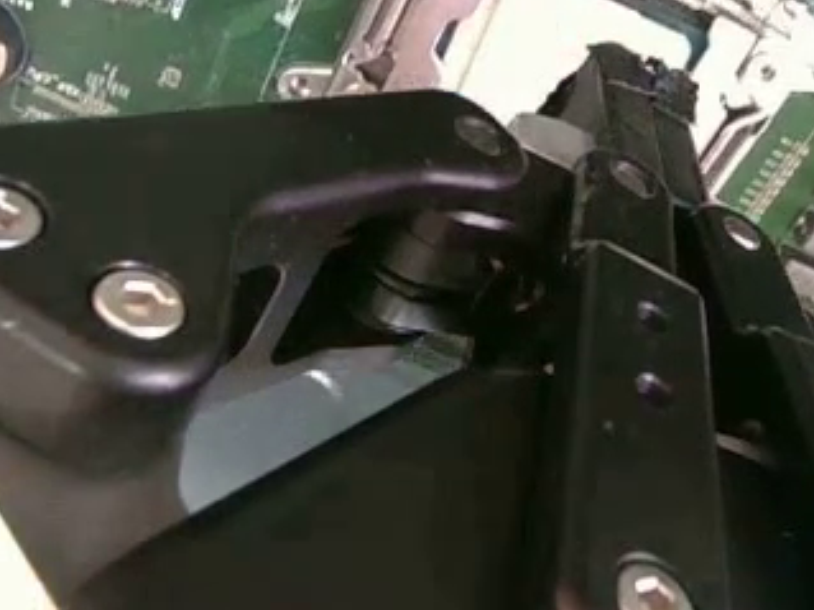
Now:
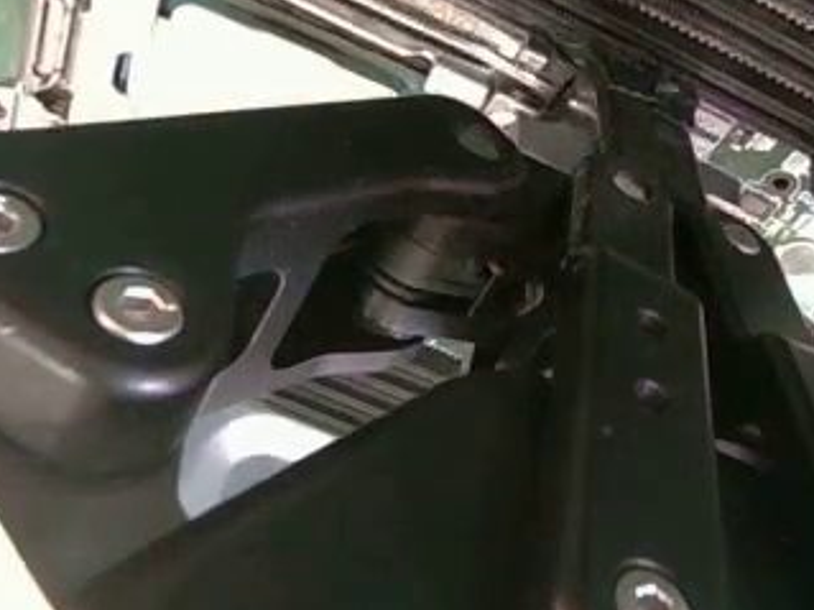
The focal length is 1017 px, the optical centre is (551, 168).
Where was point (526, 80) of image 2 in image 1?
[784, 27]
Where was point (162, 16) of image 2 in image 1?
out of view
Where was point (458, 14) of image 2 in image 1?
out of view
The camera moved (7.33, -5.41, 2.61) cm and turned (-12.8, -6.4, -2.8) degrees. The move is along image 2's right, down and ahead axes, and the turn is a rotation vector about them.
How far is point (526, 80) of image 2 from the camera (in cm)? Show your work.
In image 1: (784, 27)
Lens distortion: small
Without the rotation = (784, 27) rotated by (12.8, 6.4, 2.8) degrees = (939, -210)
Disparity in x = 939 − 526 = 413 px
Pixels from centre = 939 − 551 = 388 px
Depth = (focal length × move right − pixels from centre × move ahead) / disparity = (1017 × 7.33 − 388 × 2.61) / 413 = (7454.61 − 1012.68) / 413 = 6441.93 / 413 = 15.6 cm
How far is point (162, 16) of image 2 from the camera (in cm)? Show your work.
In image 1: out of view, so can't triangulate
Depth by eye ≈ 15.5 cm
